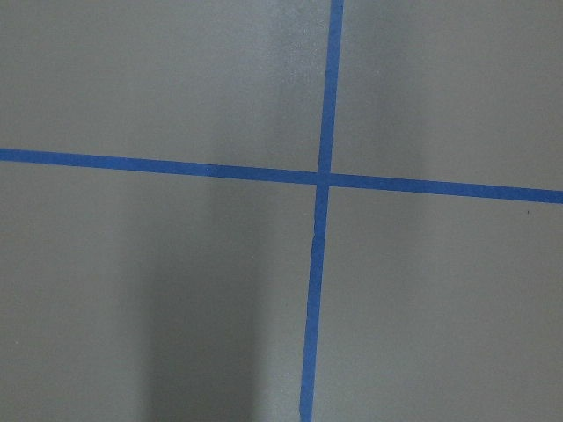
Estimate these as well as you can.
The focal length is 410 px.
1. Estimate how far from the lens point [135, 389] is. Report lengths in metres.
Point [135, 389] sits about 0.323 metres away.
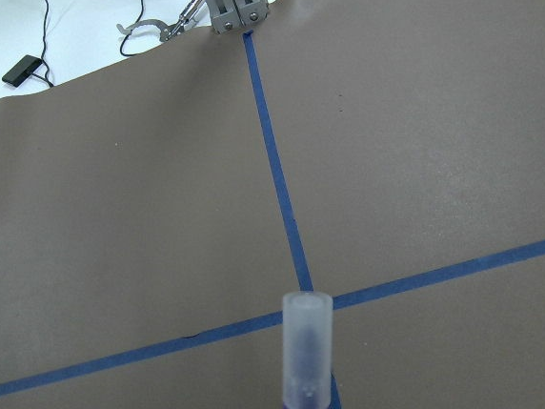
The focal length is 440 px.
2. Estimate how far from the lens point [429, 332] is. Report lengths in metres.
Point [429, 332] sits about 0.294 metres away.
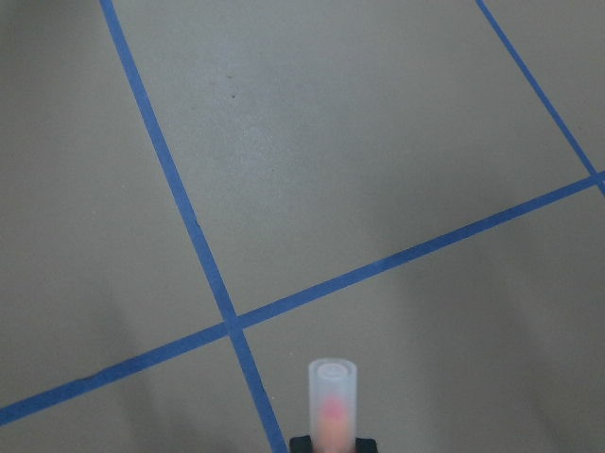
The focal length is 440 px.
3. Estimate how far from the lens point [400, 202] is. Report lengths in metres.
Point [400, 202] sits about 0.385 metres away.
